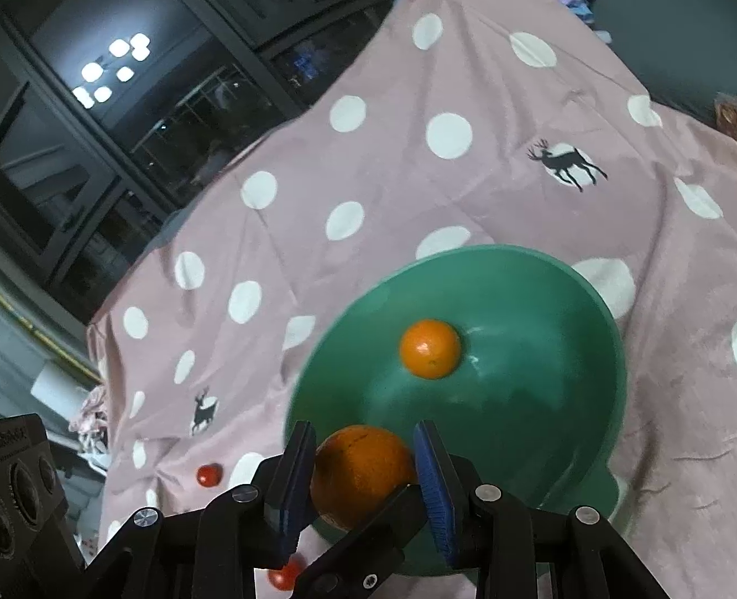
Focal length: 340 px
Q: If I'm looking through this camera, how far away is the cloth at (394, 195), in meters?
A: 0.469 meters
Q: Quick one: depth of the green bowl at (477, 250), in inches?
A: 8.8 inches
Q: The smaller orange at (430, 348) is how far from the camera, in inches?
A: 9.6 inches
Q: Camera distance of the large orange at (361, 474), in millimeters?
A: 102 millimeters
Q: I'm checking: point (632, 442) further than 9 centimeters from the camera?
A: Yep
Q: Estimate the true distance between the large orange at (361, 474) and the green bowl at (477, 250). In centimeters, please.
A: 17.1 centimeters
